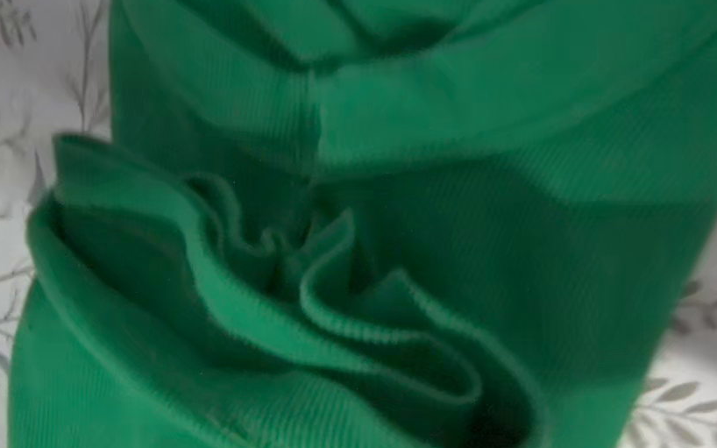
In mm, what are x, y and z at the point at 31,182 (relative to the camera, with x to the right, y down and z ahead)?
(-120, -12, 248)

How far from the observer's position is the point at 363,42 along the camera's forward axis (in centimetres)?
15.1

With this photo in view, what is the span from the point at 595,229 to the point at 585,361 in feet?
0.092

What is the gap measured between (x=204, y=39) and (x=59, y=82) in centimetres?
9.1

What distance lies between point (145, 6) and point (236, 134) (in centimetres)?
4.4

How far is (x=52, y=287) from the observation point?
0.152 m

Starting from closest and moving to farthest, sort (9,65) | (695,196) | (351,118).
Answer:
(695,196), (351,118), (9,65)

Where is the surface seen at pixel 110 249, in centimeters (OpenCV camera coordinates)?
(-6.1, 0.7, 16.2)

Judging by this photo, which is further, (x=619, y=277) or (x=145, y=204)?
(x=145, y=204)

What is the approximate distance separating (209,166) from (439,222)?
0.074 meters

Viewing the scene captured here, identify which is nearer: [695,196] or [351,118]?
[695,196]

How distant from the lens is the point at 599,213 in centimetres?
11.8

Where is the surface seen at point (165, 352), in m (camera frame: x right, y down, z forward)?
(-0.039, 0.026, 0.129)

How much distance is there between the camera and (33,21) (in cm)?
23.9

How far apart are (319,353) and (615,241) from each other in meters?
0.065

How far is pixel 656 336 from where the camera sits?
0.397ft

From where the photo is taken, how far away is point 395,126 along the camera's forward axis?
0.432 feet

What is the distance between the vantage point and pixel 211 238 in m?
0.133

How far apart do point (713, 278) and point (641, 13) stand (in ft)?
0.180

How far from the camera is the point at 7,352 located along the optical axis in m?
0.266

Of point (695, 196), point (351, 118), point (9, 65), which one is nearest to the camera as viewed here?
point (695, 196)

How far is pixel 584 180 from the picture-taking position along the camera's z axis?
0.389ft

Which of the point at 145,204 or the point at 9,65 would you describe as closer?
the point at 145,204
